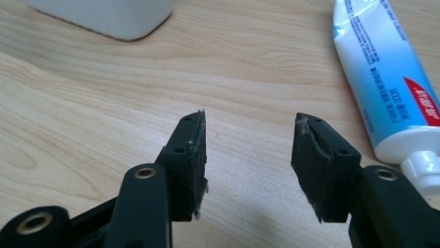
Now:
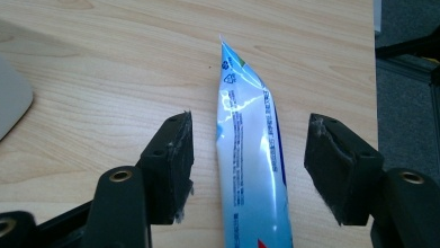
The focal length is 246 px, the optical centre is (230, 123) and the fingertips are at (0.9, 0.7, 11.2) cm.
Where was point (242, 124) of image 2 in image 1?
[360, 22]
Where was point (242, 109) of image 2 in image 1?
[359, 11]
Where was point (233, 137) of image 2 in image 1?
[352, 31]
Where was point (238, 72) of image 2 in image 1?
out of view
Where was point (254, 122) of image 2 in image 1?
[374, 18]
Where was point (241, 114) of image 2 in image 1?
[357, 16]
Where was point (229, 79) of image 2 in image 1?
out of view
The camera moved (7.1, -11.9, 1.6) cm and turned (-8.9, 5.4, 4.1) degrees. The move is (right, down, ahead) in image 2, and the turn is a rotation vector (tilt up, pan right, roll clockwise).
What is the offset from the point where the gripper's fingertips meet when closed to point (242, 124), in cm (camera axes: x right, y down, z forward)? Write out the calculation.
In image 1: (360, 22)
Lens distortion: small
With the camera's turn undone = (360, 22) rotated by (8.9, -5.4, -4.1) degrees = (332, -29)
Parallax in y = -29 - 124 = -153 px
Pixels from centre = -29 - 123 = -152 px
Depth = (focal length × move down - pixels from centre × move ahead) / parallax = (246 × (-11.9) - (-152) × 1.6) / (-153) = (-2927.4 - (-243.2)) / (-153) = -2684.2 / (-153) = 17.5 cm
Right of the camera = (x - centre x) × depth / focal length = (242 - 230) × 17.5 / 246 = 0.9 cm
Down from the camera = (y - centre y) × depth / focal length = (124 - 123) × 17.5 / 246 = 0.1 cm
From the fingertips = (right, down, depth) - fingertips = (0.9, 0.1, 17.5) - (0.9, 0.7, 11.2) = (0.0, -0.6, 6.3) cm
If I closed now, would that point be between the fingertips? no
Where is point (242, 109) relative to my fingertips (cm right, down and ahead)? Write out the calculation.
In image 1: (359, 11)
Lens distortion: small
With the camera's turn undone = (359, 11) rotated by (8.9, -5.4, -4.1) degrees = (331, -42)
Parallax in y = -42 - 109 = -151 px
Pixels from centre = -42 - 123 = -165 px
Depth = (focal length × move down - pixels from centre × move ahead) / parallax = (246 × (-11.9) - (-165) × 1.6) / (-151) = (-2927.4 - (-264)) / (-151) = -2663.4 / (-151) = 17.6 cm
Right of the camera = (x - centre x) × depth / focal length = (242 - 230) × 17.6 / 246 = 0.9 cm
Down from the camera = (y - centre y) × depth / focal length = (109 - 123) × 17.6 / 246 = -1.0 cm
From the fingertips = (right, down, depth) - fingertips = (0.9, -1.0, 17.6) - (0.9, 0.7, 11.2) = (0.0, -1.7, 6.4) cm
If I closed now, would that point be between the fingertips? no
